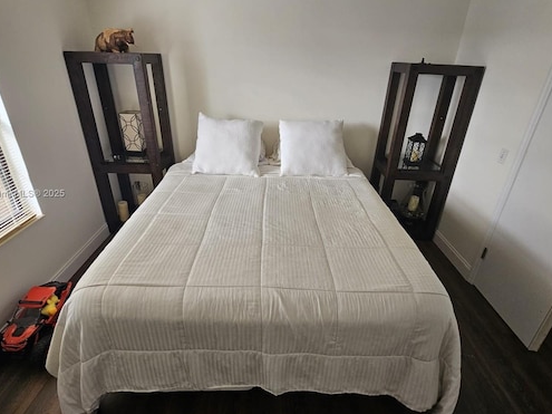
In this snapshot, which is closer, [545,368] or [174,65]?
[545,368]

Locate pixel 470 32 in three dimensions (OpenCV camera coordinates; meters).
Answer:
(1.58, -1.42, 2.27)

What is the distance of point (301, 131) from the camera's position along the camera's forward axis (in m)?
2.37

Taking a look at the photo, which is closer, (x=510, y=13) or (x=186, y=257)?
(x=186, y=257)

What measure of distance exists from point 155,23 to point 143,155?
1.10 metres

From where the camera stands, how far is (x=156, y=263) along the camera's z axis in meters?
1.33

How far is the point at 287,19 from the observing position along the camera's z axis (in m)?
2.31

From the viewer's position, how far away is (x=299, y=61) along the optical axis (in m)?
2.45

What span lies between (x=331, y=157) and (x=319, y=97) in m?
0.63

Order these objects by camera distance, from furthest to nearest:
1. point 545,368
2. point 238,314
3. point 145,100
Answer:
point 145,100, point 545,368, point 238,314

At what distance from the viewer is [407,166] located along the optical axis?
2.58m

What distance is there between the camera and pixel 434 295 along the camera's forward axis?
1219 millimetres

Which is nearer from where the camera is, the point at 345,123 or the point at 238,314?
the point at 238,314

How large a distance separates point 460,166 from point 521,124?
0.64m

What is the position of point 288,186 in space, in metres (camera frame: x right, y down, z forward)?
(0.09, -0.16, 2.14)

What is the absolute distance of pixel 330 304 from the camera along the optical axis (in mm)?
1193

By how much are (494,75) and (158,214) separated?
252cm

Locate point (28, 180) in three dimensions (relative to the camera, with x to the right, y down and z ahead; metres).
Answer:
(-1.54, -0.17, 1.80)

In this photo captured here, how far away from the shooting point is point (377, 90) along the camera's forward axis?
2.54m

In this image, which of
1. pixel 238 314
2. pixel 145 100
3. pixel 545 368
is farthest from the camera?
pixel 145 100

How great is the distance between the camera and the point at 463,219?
7.76ft

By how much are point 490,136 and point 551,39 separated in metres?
0.66

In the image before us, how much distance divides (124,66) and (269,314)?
2.40m
